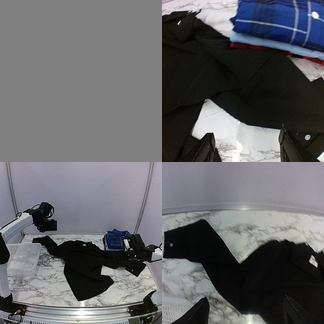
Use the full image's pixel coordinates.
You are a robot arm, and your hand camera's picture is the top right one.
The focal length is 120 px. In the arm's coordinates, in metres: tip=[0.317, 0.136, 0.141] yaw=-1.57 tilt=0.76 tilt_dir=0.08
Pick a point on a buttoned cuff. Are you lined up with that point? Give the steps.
Buttoned cuff: pixel (306, 137)
Where the gripper would land if it went straight down: (248, 126)
Gap right in the picture ~ 0.121 m
Gap up in the picture ~ -0.036 m
Picture right, in the arm's axes = (cos(yaw), sin(yaw)) = (cos(-1.57), sin(-1.57)) = (0.001, -1.000)
Picture up, in the arm's axes = (-sin(yaw), cos(yaw)) = (1.000, 0.001)
Move = gap right * picture right + gap up * picture up = 0.121 * (0.001, -1.000) + (-0.036) * (1.000, 0.001) = (-0.036, -0.121) m
New position = tip + move = (0.317, 0.136) + (-0.036, -0.121) = (0.281, 0.015) m
Distance to move = sqrt((-0.036)**2 + (-0.121)**2) = 0.126 m
Lined up (within 0.02 m)? 0.126 >= 0.02, so no
